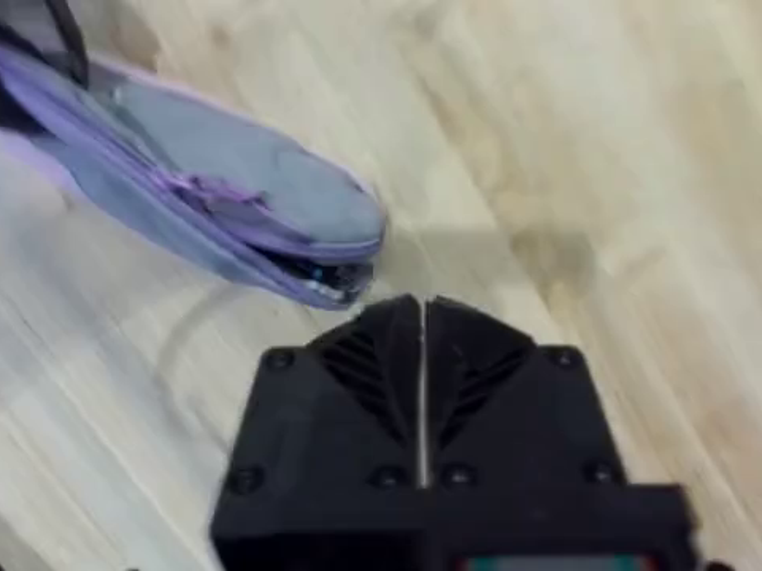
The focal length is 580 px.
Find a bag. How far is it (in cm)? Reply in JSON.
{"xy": [211, 183], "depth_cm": 26.3}
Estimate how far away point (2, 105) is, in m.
0.252
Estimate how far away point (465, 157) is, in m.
0.362
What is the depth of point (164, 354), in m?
0.359
